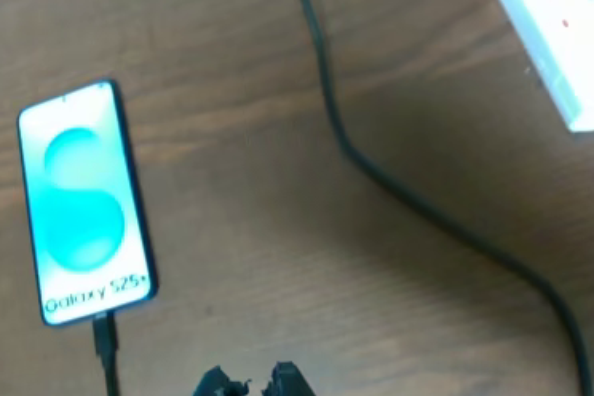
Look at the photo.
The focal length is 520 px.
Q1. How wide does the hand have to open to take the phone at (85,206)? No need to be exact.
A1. 75 mm

